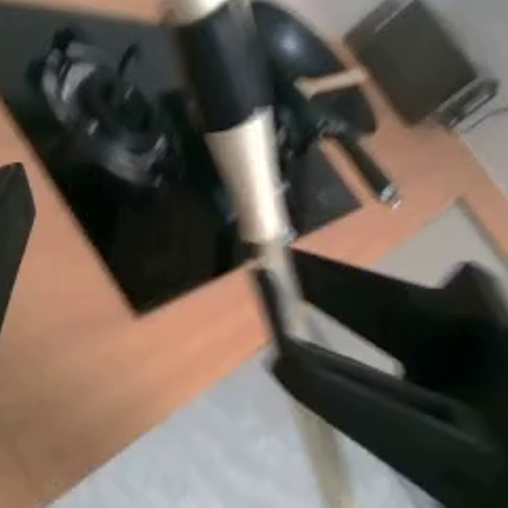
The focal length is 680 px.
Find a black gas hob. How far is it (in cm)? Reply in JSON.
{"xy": [159, 224], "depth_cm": 76.7}
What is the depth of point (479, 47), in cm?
206.1
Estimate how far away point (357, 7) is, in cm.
170.1
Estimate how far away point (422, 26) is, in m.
1.812
